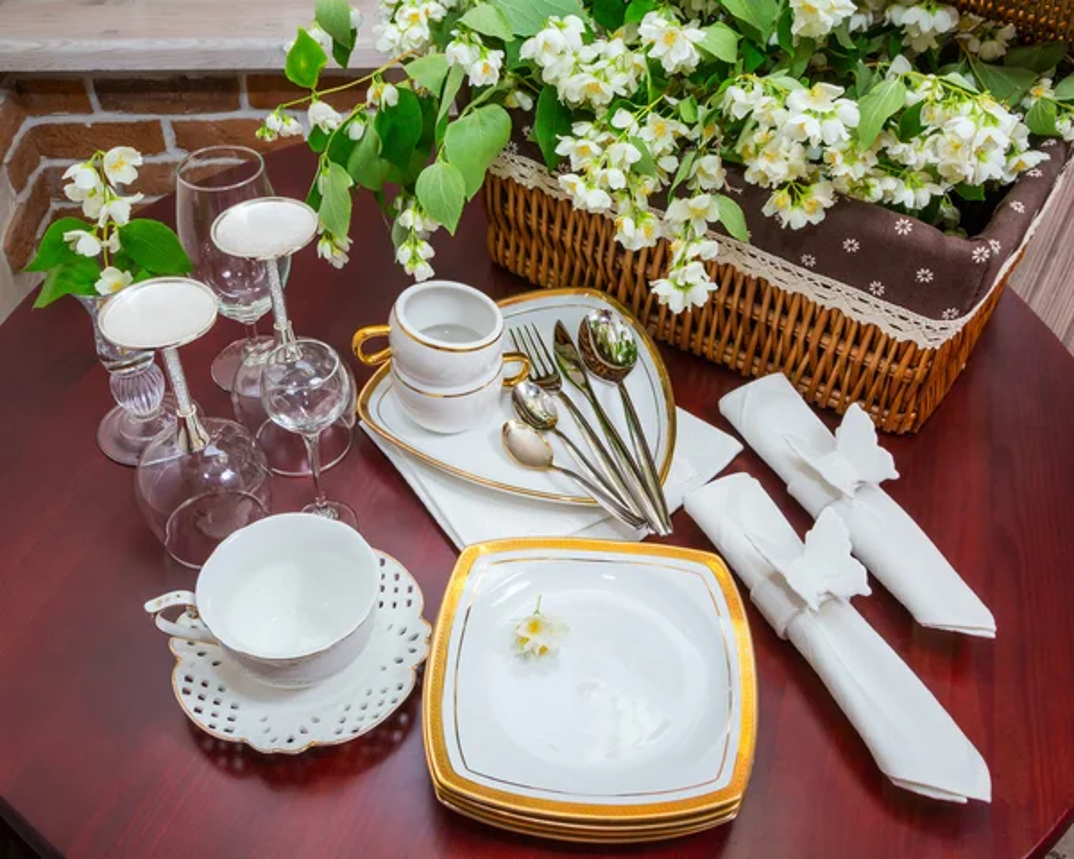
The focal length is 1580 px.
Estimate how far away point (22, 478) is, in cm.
103.5
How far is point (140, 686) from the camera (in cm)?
92.2
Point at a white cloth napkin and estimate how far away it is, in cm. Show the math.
Location: (545, 516)
Edge pixels: (430, 509), (741, 448)
Apparent size = √((741 - 430)² + (509 - 448)²) = 317 px
Actual size ≈ 20.4 cm
Depth = focal length · actual size / apparent size = 1580 · 20.4 / 317 = 101.7 cm
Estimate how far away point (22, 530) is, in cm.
100.3
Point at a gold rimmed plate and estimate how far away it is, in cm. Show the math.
Location: (598, 686)
Edge pixels: (426, 671), (752, 700)
Apparent size = √((752 - 426)² + (700 - 671)²) = 327 px
Actual size ≈ 18.6 cm
Depth = focal length · actual size / apparent size = 1580 · 18.6 / 327 = 89.9 cm
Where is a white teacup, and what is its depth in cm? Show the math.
Location: (283, 598)
Edge pixels: (154, 618), (378, 584)
Apparent size = √((378 - 154)² + (618 - 584)²) = 227 px
Actual size ≈ 13.1 cm
Depth = focal length · actual size / apparent size = 1580 · 13.1 / 227 = 91.2 cm
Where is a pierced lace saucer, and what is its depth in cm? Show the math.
Location: (319, 702)
Edge pixels: (190, 718), (428, 643)
Apparent size = √((428 - 190)² + (718 - 643)²) = 250 px
Actual size ≈ 14.2 cm
Depth = focal length · actual size / apparent size = 1580 · 14.2 / 250 = 89.7 cm
